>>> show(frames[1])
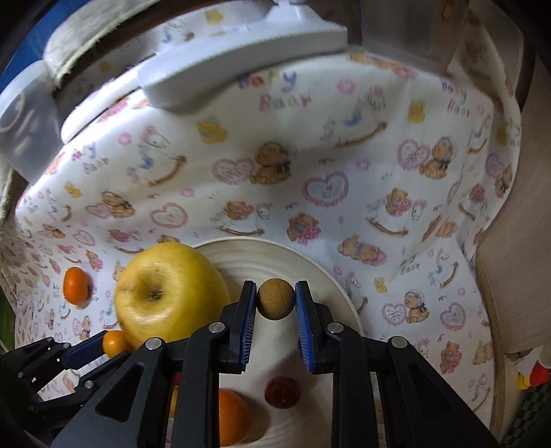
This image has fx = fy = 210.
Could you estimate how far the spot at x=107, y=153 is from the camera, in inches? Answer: 3.9 inches.
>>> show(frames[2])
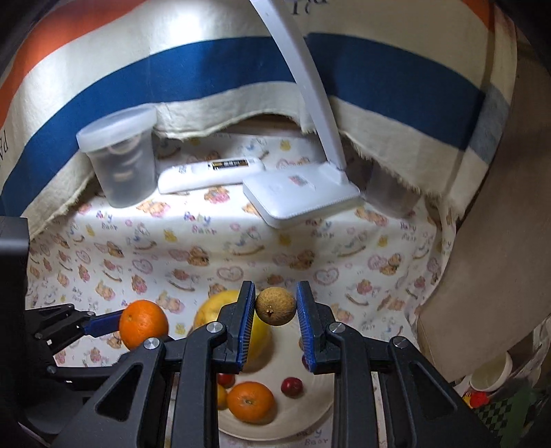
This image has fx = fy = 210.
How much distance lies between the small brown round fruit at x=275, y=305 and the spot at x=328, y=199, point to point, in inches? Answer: 5.8 inches.
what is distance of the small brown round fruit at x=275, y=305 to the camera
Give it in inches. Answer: 4.4 inches.
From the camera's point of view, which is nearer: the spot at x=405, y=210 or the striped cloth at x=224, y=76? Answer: The striped cloth at x=224, y=76.
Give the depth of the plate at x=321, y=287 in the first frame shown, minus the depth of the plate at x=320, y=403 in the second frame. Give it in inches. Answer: -1.1 inches.
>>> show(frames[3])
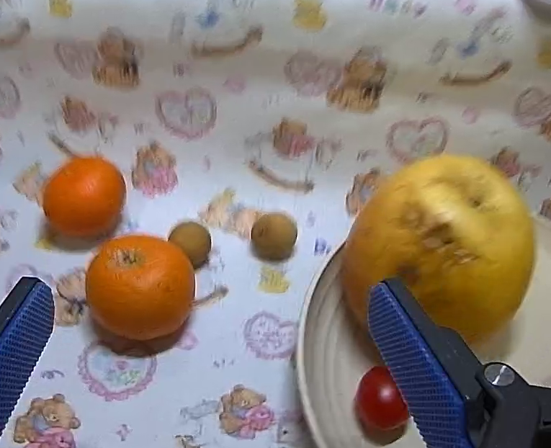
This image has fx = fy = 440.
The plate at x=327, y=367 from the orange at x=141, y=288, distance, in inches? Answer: 3.4 inches.
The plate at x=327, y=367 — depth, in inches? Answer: 7.3 inches.
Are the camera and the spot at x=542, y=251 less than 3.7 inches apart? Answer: No.
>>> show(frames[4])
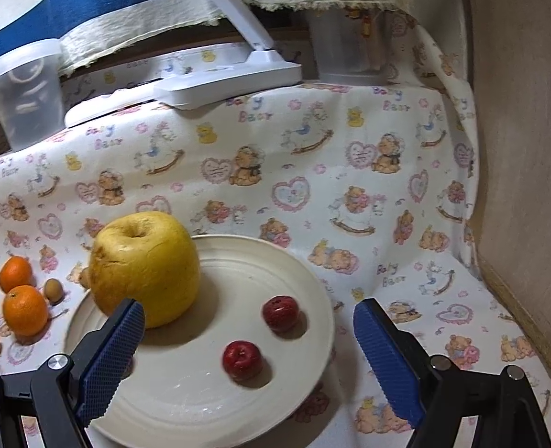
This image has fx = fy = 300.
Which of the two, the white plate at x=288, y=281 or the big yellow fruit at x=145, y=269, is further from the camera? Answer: The white plate.
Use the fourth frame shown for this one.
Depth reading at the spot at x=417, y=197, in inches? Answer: 10.4 inches.
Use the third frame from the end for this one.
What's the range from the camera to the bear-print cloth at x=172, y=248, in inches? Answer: 9.3 inches.
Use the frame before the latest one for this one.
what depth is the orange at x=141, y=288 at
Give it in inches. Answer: 7.0 inches.
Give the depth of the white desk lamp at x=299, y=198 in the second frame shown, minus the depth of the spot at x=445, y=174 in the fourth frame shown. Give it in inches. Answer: -2.3 inches.
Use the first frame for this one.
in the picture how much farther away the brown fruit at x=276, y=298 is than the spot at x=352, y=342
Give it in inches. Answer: 1.7 inches.
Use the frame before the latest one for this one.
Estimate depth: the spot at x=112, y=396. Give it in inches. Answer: 6.9 inches.
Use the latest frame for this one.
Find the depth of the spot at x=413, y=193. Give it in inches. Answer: 10.3 inches.
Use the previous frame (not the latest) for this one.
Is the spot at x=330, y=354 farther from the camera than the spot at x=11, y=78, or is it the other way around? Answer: The spot at x=11, y=78.
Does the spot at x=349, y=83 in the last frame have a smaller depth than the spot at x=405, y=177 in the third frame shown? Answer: No.
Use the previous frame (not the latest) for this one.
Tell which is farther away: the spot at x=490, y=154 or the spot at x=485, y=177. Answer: The spot at x=490, y=154.
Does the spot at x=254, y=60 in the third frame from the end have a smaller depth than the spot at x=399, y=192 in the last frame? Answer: Yes.
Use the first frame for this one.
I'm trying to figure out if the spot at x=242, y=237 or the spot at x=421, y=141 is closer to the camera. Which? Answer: The spot at x=421, y=141.
